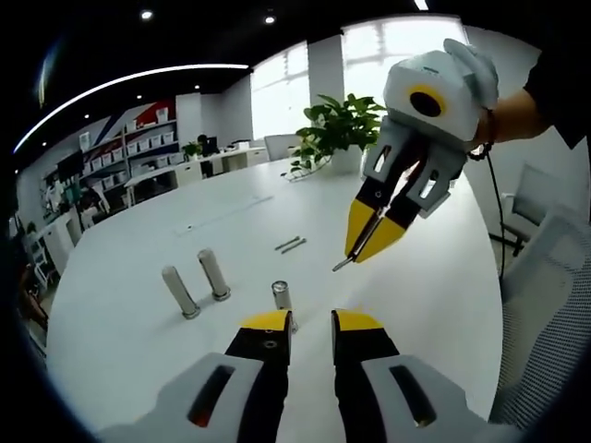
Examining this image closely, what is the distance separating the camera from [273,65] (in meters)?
3.068

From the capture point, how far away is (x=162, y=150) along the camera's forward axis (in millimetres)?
3712

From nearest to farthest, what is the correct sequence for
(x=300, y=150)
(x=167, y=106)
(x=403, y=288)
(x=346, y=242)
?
(x=346, y=242) → (x=403, y=288) → (x=300, y=150) → (x=167, y=106)

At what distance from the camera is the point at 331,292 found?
223mm

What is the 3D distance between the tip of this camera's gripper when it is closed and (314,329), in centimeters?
7.6

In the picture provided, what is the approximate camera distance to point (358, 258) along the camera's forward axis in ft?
0.501

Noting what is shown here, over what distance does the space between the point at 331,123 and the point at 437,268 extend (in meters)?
0.683

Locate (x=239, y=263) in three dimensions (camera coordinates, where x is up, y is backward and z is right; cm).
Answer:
(-5.9, -28.1, -10.2)

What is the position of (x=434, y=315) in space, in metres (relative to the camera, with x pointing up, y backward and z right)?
(-0.102, -0.168, 0.143)

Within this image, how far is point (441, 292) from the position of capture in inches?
7.70

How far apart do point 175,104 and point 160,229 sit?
557.4 centimetres

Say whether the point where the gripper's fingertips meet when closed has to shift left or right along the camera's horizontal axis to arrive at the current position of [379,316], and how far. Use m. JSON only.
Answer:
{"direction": "right", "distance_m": 0.073}

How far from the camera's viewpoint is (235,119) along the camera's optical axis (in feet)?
14.745

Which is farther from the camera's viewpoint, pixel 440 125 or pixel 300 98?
pixel 300 98

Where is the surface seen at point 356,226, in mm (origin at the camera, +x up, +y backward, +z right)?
(-2, -153, 40)

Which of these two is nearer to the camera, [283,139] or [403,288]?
[403,288]

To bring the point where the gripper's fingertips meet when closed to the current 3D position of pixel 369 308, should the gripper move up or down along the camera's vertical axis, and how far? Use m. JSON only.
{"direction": "down", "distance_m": 0.034}

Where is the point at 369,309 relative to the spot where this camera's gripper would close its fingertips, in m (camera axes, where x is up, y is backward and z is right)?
(-0.035, -0.077, 0.065)

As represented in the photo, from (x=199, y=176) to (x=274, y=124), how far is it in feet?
6.549

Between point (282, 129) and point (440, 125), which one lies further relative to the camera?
point (282, 129)

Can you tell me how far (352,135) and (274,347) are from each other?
2.511 feet

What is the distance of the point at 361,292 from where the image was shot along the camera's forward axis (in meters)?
0.219

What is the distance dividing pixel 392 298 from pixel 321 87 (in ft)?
10.401

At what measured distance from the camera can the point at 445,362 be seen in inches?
4.46

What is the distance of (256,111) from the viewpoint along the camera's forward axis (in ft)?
12.772

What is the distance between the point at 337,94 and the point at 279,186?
8.207 feet

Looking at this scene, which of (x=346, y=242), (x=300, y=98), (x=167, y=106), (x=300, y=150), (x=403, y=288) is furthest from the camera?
(x=167, y=106)
